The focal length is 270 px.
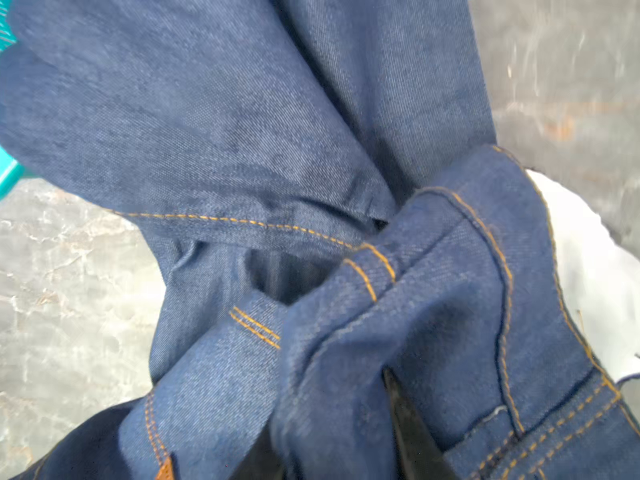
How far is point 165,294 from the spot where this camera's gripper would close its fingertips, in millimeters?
159

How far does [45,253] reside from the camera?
24.4 cm

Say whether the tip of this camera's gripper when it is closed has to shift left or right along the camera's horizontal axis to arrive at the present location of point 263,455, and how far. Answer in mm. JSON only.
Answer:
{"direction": "left", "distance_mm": 19}

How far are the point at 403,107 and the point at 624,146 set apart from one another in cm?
13.5

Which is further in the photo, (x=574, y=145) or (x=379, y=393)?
(x=574, y=145)

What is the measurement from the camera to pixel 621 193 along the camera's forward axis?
0.471 feet

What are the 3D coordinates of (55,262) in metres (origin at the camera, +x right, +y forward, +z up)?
(-0.218, 0.242, -0.017)

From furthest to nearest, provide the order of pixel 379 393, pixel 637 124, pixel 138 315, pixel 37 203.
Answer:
1. pixel 37 203
2. pixel 138 315
3. pixel 637 124
4. pixel 379 393

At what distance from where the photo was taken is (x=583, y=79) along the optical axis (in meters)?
0.149

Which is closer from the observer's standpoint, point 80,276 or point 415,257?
point 415,257

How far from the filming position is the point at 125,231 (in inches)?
8.87

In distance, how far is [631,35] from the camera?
0.142 m

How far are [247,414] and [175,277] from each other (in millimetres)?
123

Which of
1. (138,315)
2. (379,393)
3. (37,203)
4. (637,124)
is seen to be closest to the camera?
(379,393)

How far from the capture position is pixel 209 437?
0.362 feet

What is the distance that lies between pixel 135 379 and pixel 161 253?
97 mm

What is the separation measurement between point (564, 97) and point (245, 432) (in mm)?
238

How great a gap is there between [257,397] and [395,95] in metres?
0.151

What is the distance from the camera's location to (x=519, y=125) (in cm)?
15.7

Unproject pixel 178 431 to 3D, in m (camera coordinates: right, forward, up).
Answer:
(-0.056, 0.114, -0.071)

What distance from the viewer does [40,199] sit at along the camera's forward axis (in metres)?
0.246

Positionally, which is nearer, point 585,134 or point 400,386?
point 400,386

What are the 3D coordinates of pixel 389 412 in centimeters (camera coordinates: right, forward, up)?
(1.9, 7.4, -4.5)

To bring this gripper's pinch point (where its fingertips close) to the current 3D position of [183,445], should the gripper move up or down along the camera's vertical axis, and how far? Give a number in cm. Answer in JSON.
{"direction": "down", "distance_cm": 2.8}

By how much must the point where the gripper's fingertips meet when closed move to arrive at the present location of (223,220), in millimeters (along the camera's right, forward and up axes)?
(-57, 52, 58)

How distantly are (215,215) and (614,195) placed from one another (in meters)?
0.230

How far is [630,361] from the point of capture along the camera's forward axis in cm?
13.2
